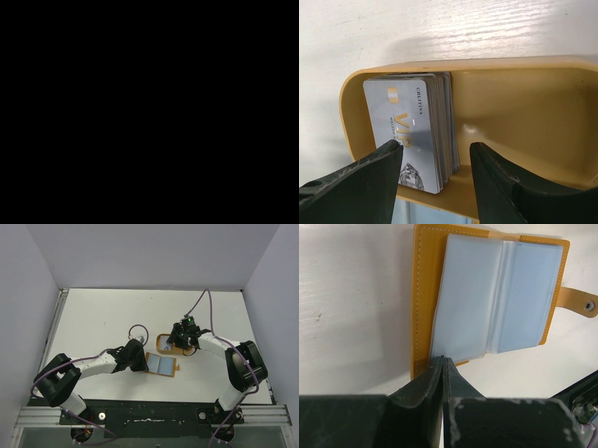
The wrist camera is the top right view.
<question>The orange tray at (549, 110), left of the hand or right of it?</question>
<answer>Right.</answer>
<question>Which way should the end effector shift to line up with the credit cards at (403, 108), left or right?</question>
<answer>Left.</answer>
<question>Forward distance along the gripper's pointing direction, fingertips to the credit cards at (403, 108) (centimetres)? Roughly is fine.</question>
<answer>Around 2 cm.</answer>
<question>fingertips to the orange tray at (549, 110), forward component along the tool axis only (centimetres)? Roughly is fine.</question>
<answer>Around 1 cm.</answer>
